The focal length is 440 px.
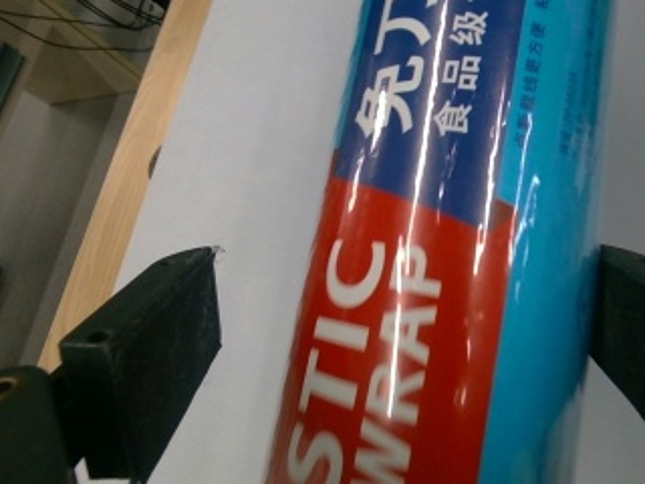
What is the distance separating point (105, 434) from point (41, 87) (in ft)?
6.11

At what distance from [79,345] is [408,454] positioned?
0.06 m

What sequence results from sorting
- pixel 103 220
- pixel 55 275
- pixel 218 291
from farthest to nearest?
pixel 55 275 > pixel 103 220 > pixel 218 291

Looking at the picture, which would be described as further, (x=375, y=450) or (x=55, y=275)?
(x=55, y=275)

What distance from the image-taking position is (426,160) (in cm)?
7.3

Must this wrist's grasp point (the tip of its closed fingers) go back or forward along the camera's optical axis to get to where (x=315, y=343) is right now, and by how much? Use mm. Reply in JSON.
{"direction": "back", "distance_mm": 31}

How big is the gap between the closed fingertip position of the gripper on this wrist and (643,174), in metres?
0.18

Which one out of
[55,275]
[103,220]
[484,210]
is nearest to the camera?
[484,210]

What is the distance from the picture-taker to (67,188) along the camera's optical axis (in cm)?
147.6

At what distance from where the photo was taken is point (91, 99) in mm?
1581

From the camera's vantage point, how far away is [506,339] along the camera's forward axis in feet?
0.22

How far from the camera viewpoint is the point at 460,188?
0.07 meters

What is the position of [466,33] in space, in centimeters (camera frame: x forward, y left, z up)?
(7.5, -2.6, 3.7)

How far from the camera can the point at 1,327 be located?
4.608 ft

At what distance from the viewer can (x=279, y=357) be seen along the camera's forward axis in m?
0.28

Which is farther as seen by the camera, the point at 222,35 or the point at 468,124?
the point at 222,35

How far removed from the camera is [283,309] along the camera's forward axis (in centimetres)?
28.7

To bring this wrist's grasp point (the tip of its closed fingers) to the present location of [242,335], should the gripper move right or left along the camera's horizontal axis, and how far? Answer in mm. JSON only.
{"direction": "left", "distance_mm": 71}

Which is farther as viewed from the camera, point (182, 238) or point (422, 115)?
point (182, 238)

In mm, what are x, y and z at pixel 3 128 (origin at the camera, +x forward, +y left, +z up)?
(1174, 822, 295)

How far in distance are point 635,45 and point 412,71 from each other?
0.783 feet

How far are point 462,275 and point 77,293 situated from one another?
435mm

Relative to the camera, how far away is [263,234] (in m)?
0.31

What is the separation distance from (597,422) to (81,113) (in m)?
1.78

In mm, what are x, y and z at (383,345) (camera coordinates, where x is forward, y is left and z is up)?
(82, -12, -20)

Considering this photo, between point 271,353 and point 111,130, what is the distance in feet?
4.66

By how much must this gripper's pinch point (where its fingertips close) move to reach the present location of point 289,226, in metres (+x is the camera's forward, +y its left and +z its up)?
(0.194, 0.040, 0.017)
